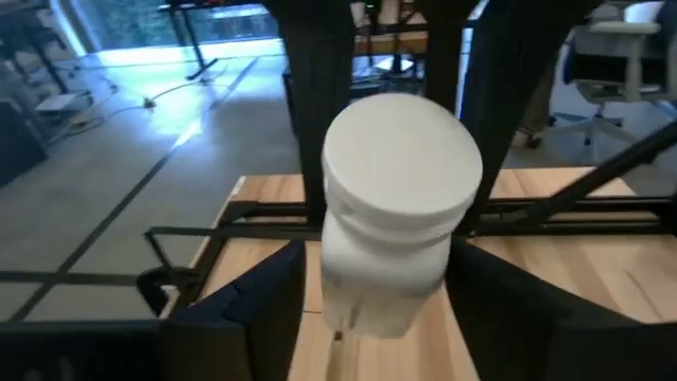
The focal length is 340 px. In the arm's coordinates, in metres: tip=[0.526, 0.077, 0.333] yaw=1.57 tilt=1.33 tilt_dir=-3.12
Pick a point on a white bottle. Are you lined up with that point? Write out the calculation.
White bottle: pixel (397, 216)
Where the gripper would land, going straight down: (373, 253)
Error right in the image ≈ 0.005 m
Error up in the image ≈ -0.023 m, ignoring height (the point only appears above the landing spot because of the viewpoint)
Image right, in the arm's axes = (cos(yaw), sin(yaw)) = (cos(1.57), sin(1.57)) = (0.001, 1.000)
Image up, in the arm's axes = (-sin(yaw), cos(yaw)) = (-1.000, 0.001)
Move = error right × image right + error up × image up = 0.005 × (0.001, 1.000) + (-0.023) × (-1.000, 0.001) = (0.023, 0.005) m
New position = tip + move = (0.526, 0.077) + (0.023, 0.005) = (0.549, 0.082) m
Length of the move = √(0.023² + 0.005²) = 0.024 m
Lined up (within 0.02 m)? 0.024 ≥ 0.02, so no
